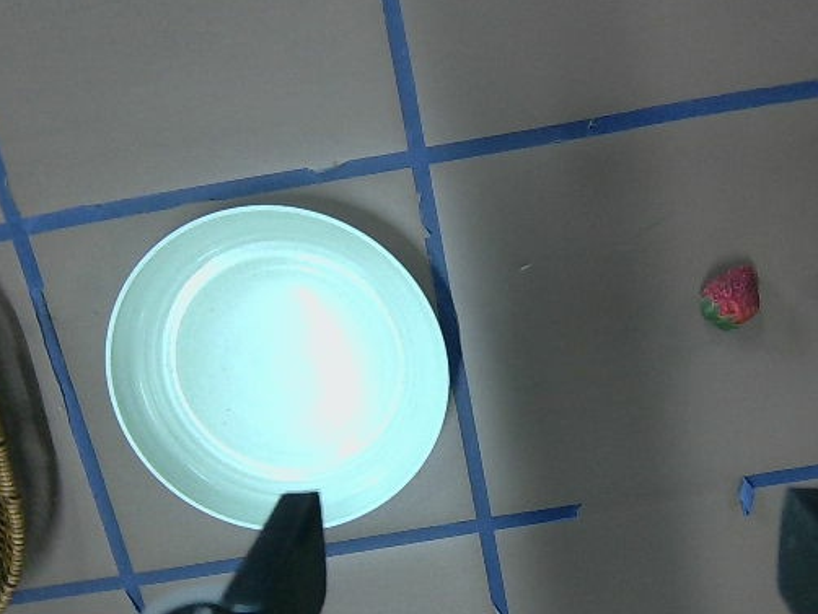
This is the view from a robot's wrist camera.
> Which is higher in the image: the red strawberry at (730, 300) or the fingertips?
In the image, the red strawberry at (730, 300) appears higher than the fingertips.
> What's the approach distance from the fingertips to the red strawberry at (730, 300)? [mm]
278 mm or so.
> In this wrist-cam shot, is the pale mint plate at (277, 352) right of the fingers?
no
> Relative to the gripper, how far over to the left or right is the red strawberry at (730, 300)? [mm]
For the red strawberry at (730, 300): 115 mm to the right.
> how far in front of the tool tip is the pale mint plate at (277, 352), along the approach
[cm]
It's 29.2 cm.
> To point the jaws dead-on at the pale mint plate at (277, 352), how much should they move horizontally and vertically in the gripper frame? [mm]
Aligning the claw with the pale mint plate at (277, 352) in the gripper's own frame takes 148 mm to the left and 39 mm down.
